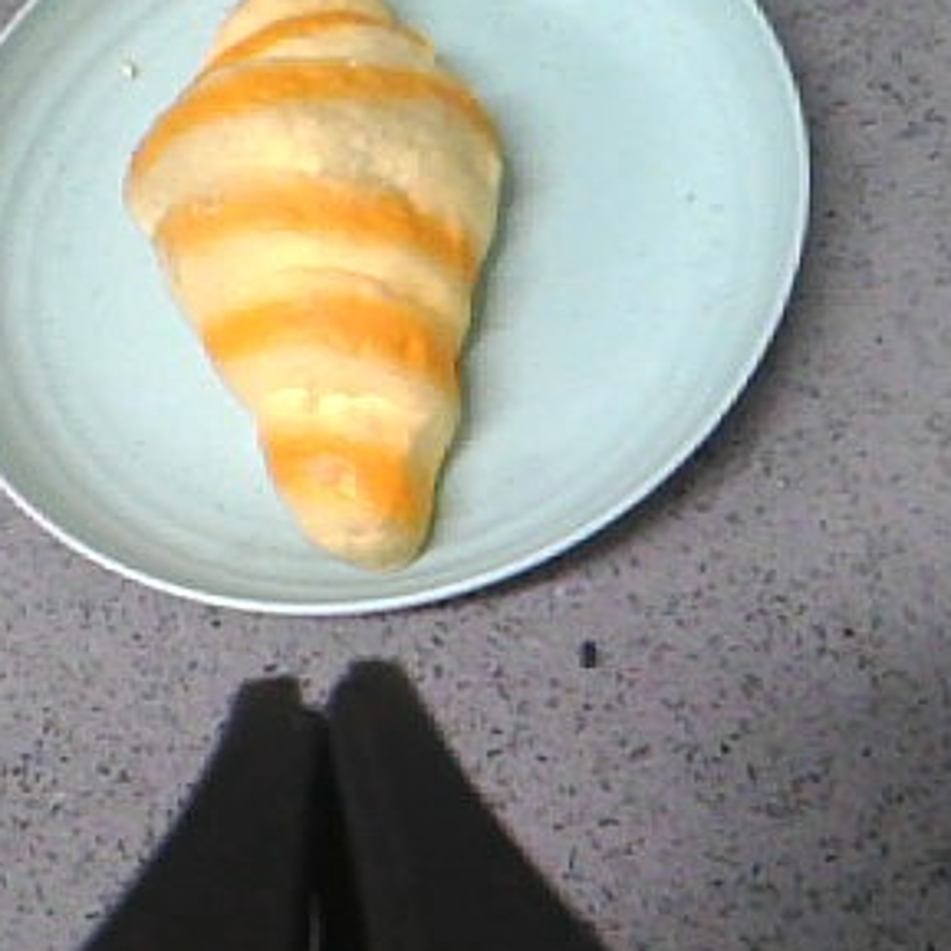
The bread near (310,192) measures 2.9 inches across.
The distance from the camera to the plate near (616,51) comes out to 15.1 inches.
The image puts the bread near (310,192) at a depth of 13.1 inches.
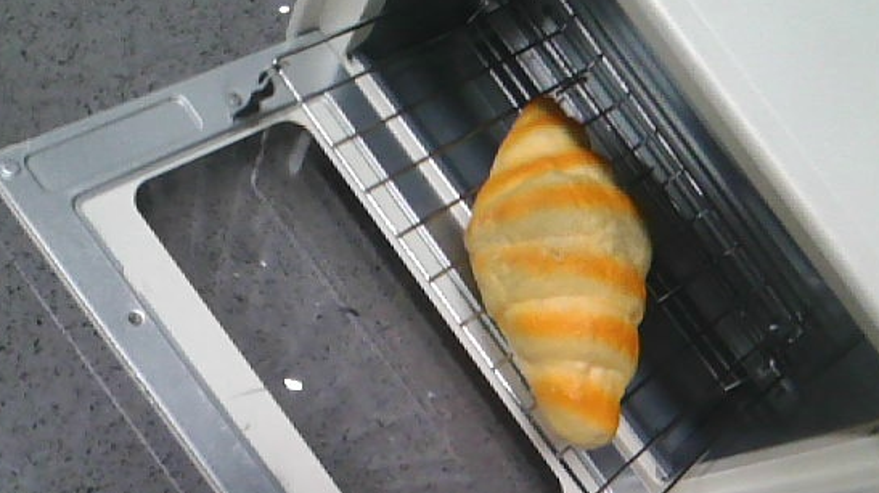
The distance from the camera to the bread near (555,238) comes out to 11.9 inches.
